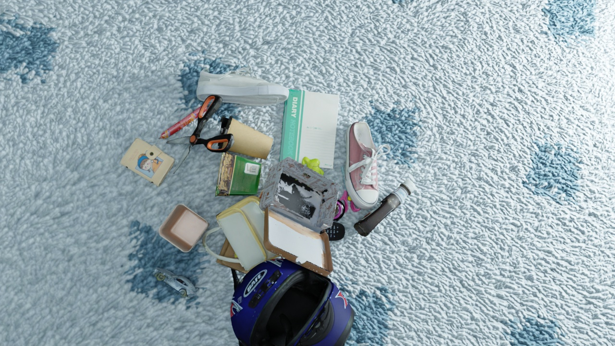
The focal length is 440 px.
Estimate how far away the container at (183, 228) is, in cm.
108.7
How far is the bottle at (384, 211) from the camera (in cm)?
117.3
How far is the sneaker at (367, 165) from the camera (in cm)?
116.7
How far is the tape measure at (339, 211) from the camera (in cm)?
116.9
